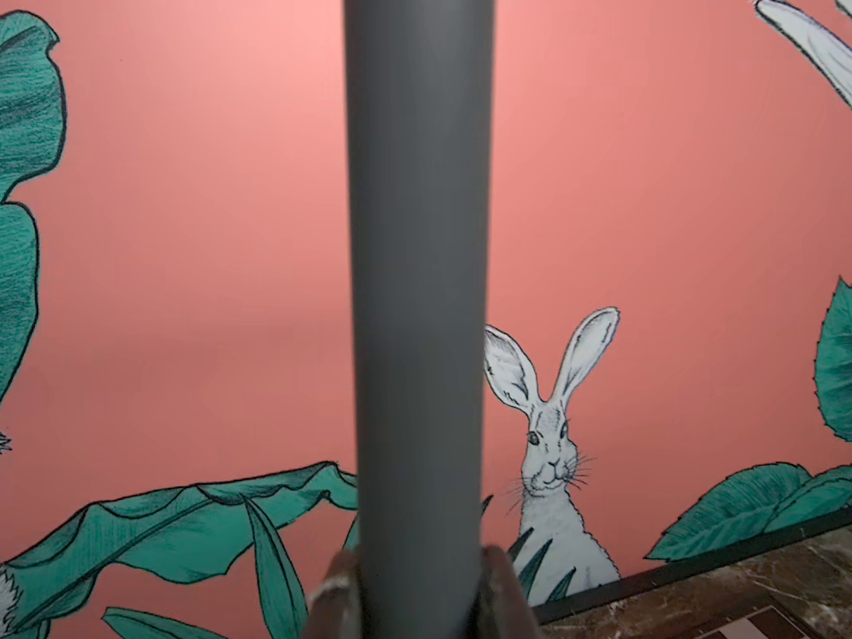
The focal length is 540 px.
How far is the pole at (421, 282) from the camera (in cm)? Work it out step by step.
Physical size ≈ 1.7 cm
Edges: (351, 282), (486, 282)
Size in pixels = 486 - 351 = 135 px
Distance = focal length × physical size / size in pixels = 540 × 1.7 / 135 = 6.8 cm
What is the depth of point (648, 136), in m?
0.51
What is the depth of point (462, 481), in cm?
7.2
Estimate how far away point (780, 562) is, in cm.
57.8
